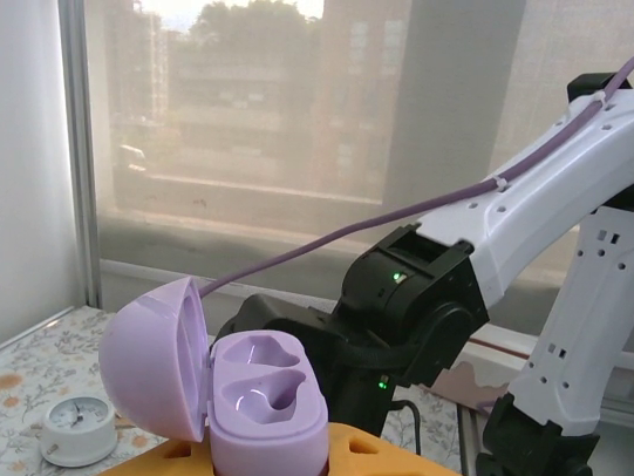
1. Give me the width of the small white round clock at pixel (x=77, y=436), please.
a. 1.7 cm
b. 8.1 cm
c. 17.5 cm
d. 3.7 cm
b
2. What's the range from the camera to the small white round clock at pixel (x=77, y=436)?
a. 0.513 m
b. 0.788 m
a
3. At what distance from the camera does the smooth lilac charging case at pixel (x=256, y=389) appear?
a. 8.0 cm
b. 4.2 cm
a
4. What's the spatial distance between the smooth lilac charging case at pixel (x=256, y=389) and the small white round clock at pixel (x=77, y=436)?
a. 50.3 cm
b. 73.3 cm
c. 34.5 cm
a
